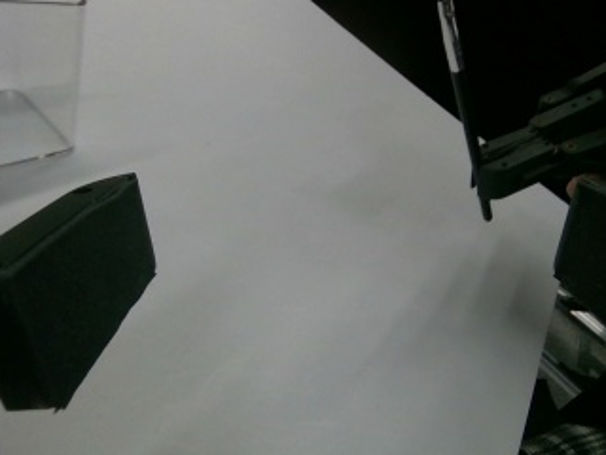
(1) Camera distance of point (x=383, y=141) in inches?
Solution: About 16.4 inches
(2) Camera distance of point (x=510, y=237) in inches?
Solution: About 15.8 inches
(3) Camera distance of point (x=2, y=215) in inches?
Solution: About 7.9 inches
